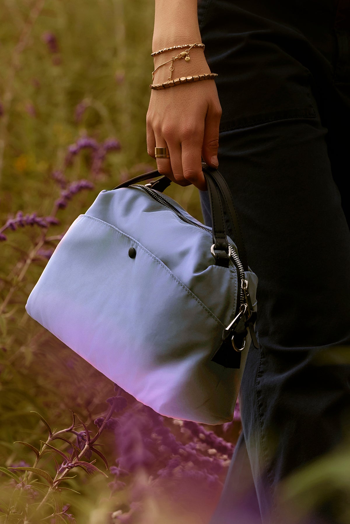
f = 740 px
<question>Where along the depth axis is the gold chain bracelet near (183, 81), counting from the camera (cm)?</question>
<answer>76.7 cm</answer>
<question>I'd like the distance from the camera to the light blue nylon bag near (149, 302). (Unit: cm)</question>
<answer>75.0 cm</answer>
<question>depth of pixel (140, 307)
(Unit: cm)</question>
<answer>75.3 cm</answer>
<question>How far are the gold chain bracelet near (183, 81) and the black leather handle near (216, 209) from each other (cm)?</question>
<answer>13.8 cm</answer>
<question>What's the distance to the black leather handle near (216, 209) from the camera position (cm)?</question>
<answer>77.0 cm</answer>
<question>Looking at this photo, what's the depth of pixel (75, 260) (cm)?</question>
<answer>83.6 cm</answer>
